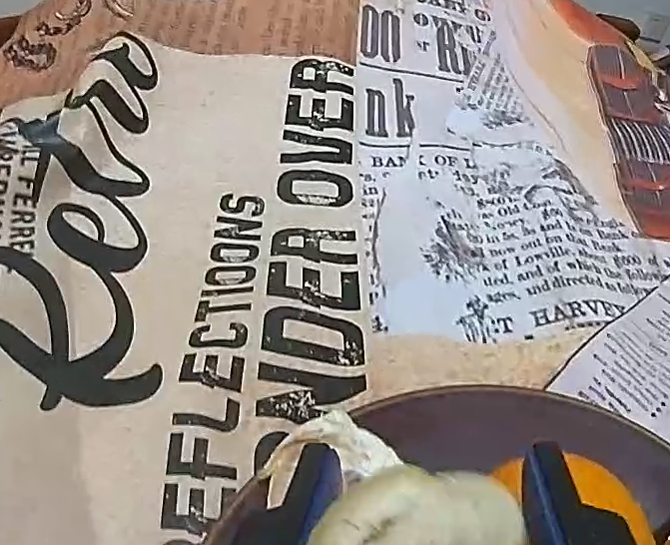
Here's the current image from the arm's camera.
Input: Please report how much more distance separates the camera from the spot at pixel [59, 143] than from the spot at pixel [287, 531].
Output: about 8.3 inches
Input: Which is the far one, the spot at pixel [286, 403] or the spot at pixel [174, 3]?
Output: the spot at pixel [174, 3]
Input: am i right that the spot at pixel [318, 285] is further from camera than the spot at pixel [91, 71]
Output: no
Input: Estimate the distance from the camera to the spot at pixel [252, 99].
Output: about 14.5 inches
